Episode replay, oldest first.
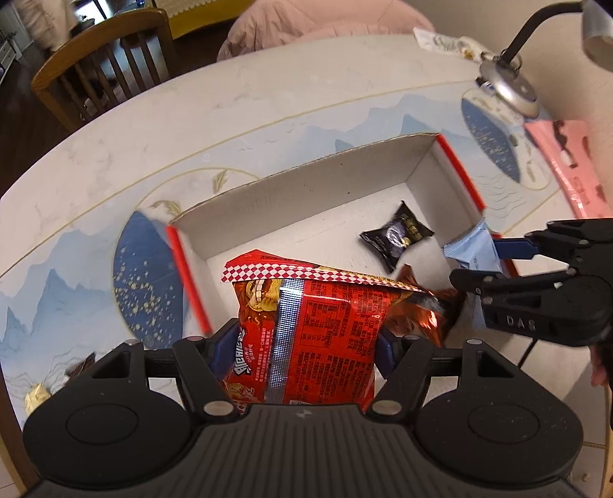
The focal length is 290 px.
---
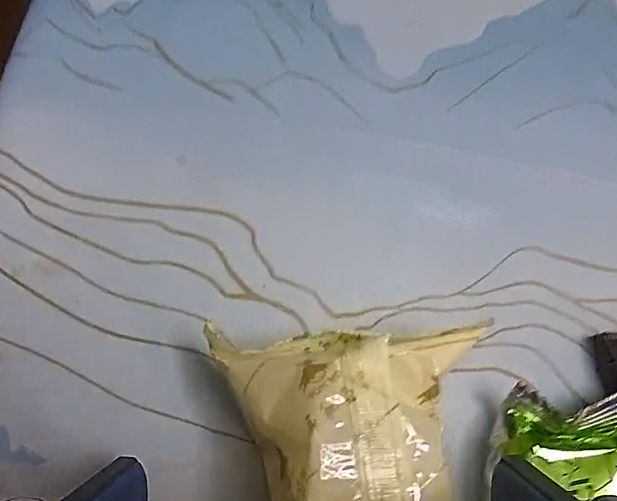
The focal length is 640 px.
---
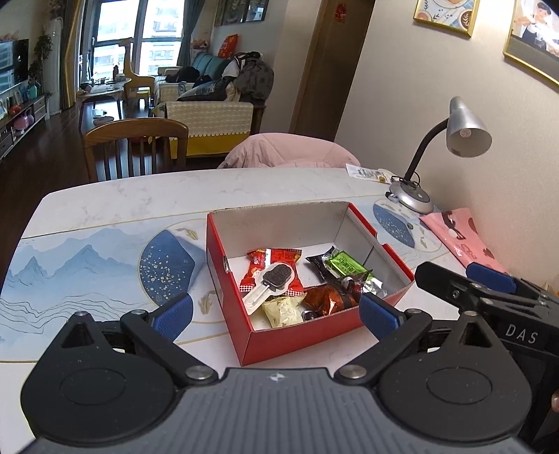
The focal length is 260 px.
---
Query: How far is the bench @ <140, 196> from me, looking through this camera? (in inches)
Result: 22.1 inches
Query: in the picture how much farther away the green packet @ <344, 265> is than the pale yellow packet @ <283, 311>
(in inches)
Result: 3.7 inches
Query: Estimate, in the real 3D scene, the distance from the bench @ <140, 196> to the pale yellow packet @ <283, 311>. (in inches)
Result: 17.4 inches
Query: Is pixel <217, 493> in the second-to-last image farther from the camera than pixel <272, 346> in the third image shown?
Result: no
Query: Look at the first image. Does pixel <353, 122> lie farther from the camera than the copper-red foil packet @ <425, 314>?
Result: yes
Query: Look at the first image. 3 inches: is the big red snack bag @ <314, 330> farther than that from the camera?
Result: yes
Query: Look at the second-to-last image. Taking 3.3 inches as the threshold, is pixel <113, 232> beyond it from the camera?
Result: yes
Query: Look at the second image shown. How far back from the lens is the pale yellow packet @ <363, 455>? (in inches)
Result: 5.1 inches
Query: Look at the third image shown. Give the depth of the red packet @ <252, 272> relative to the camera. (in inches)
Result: 16.4 inches
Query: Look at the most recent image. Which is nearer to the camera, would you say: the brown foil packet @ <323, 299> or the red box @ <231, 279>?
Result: the red box
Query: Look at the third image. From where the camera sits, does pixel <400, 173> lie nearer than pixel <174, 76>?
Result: yes
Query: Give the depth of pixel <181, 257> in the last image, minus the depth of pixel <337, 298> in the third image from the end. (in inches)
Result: 13.0 inches
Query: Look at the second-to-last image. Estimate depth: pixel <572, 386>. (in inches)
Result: 7.3 inches
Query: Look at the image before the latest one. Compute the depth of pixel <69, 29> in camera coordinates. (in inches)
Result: 7.6 inches
